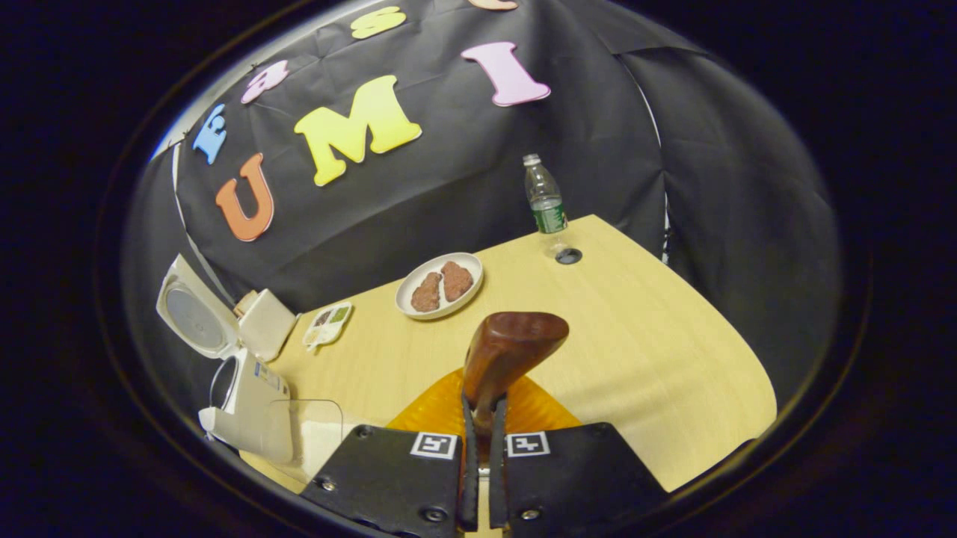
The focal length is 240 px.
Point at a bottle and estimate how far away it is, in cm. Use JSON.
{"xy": [544, 198], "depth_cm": 38.9}
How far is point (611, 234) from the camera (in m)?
0.46
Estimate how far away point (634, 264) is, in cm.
35.5
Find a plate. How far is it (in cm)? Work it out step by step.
Pixel: (439, 288)
Edges: (397, 308), (482, 266)
Size in pixels = √((482 - 397)² + (308 - 266)²) = 95 px
Real size ≈ 20.5 cm
Depth = focal length · real size / size in pixels = 240 · 20.5 / 95 = 51.8 cm
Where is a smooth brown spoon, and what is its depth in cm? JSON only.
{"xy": [508, 351], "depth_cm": 7.5}
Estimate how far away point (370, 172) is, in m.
0.57
